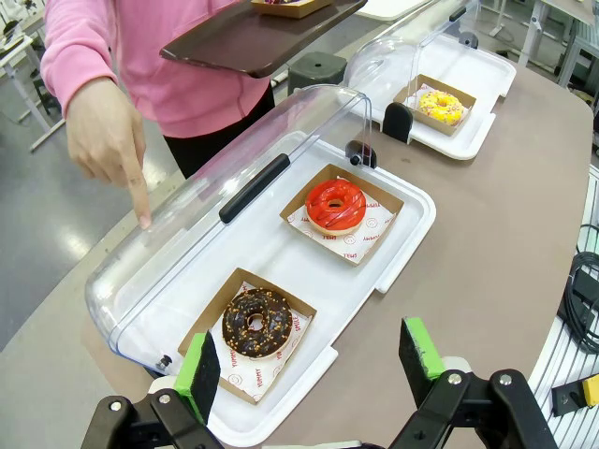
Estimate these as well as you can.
A straight line from the surface at column 528, row 397 to the surface at column 290, row 340 would be thirty-seven centimetres long.
Relative to the camera, the surface at column 249, row 42 sits at a depth of forty-five centimetres.
Measured from the camera, the surface at column 98, row 349 is forty-four centimetres away.
In this image, the surface at column 40, row 235 is behind the surface at column 290, row 340 by roughly one hundred thirty-five centimetres.
In terms of distance to the camera, between the surface at column 528, row 397 and the surface at column 33, row 105 the larger belongs to the surface at column 33, row 105.
The distance between the lens and the surface at column 75, row 259 is one hundred sixty-five centimetres.
